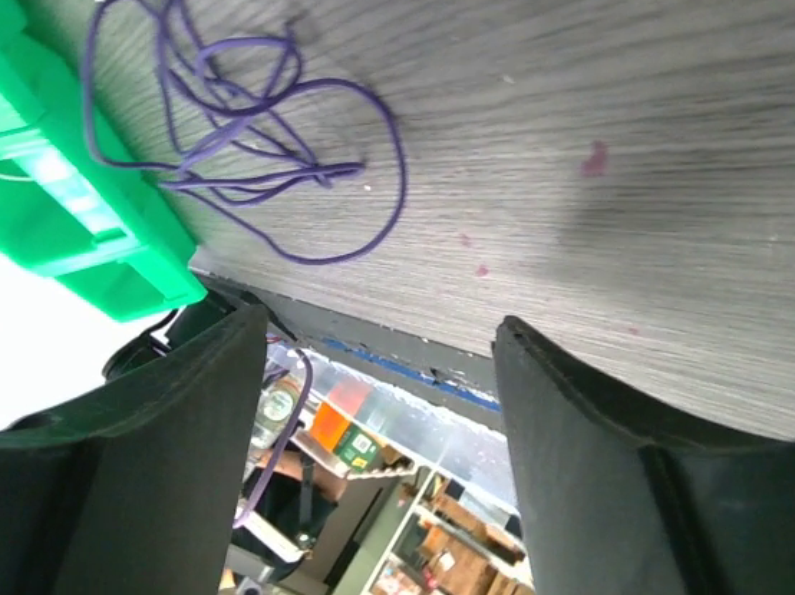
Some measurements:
Prompt: In the direction the fingers point, how far is the green divided tray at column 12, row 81 ahead of the jaws?
Response: Looks like 3.2 inches.

Prompt: Left/right offset of the green divided tray with respect to the end effector?
Response: For the green divided tray: 4.9 inches to the left.

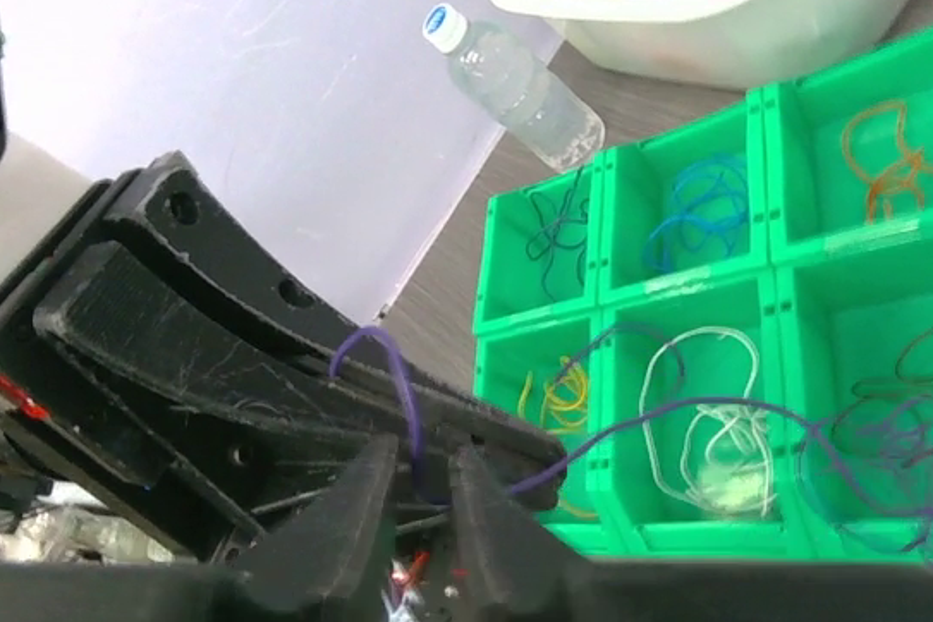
Prompt: In the direction the fingers point, how far is the green divided tray at column 832, row 289 ahead of the jaws?
Response: Looks like 9.2 inches.

Prompt: Left/right offset of the green divided tray at column 832, row 289 with respect to the end effector?
Response: For the green divided tray at column 832, row 289: 10.1 inches to the right.

